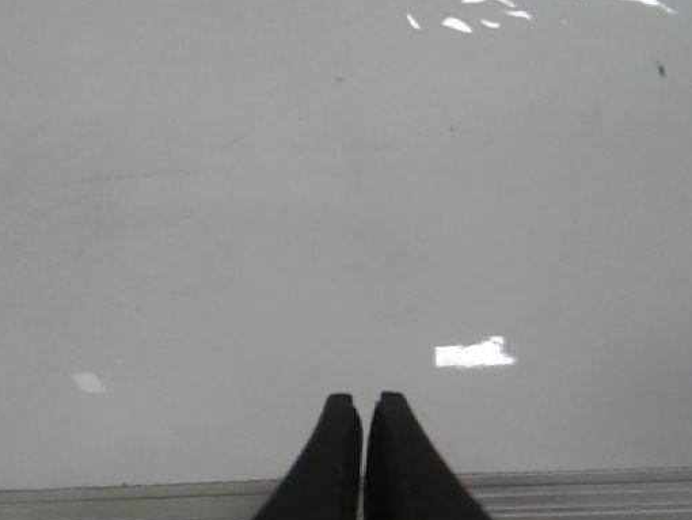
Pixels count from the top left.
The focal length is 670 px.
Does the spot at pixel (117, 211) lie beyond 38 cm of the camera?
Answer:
no
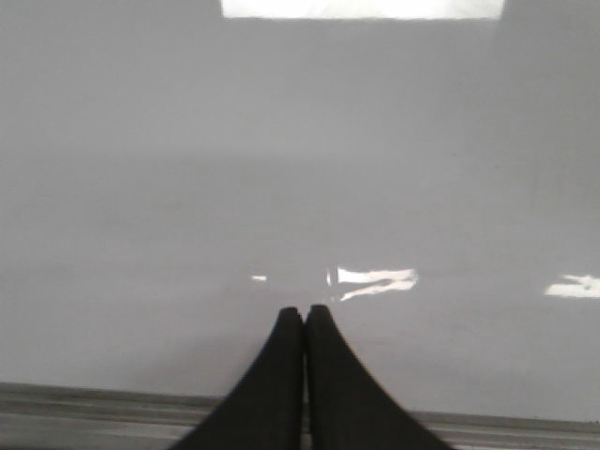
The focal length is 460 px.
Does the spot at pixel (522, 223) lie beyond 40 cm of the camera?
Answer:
no
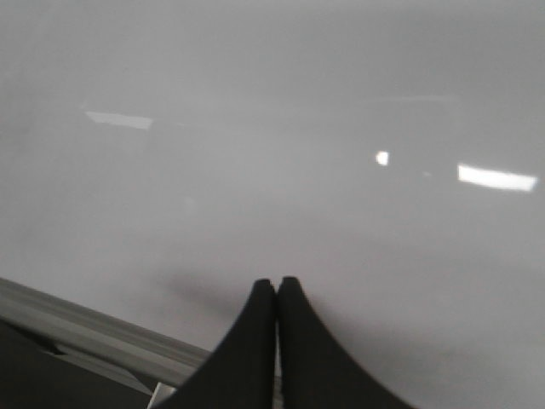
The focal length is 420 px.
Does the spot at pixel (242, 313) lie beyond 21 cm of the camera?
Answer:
no
